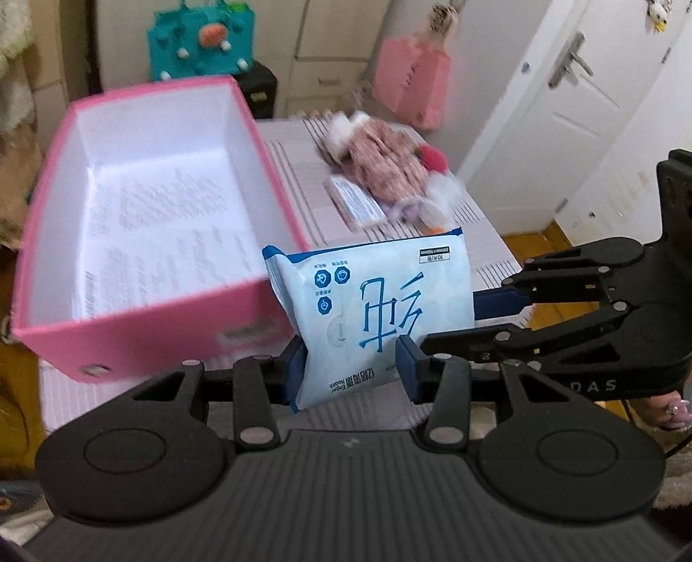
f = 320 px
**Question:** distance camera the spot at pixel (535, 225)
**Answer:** The spot at pixel (535, 225) sits about 1.525 m away.

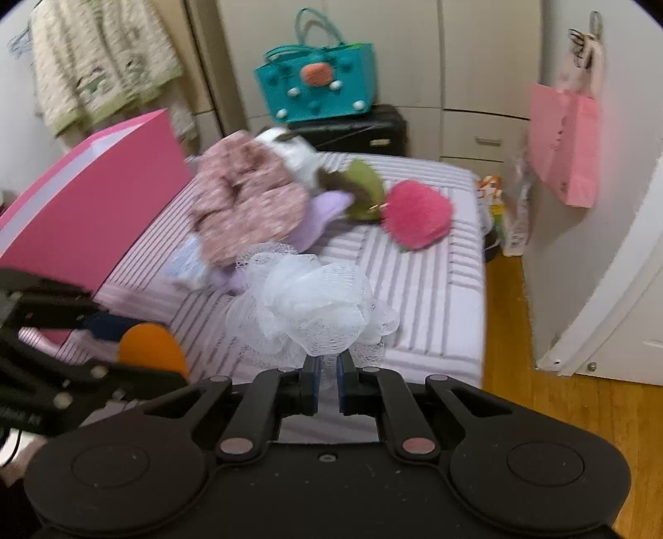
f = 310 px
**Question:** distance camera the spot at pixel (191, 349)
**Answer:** The spot at pixel (191, 349) sits about 0.195 m away.

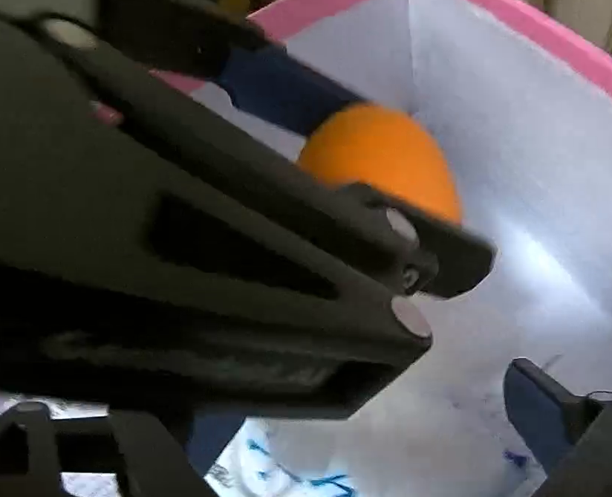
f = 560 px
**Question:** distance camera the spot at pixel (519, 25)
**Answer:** The spot at pixel (519, 25) sits about 0.159 m away.

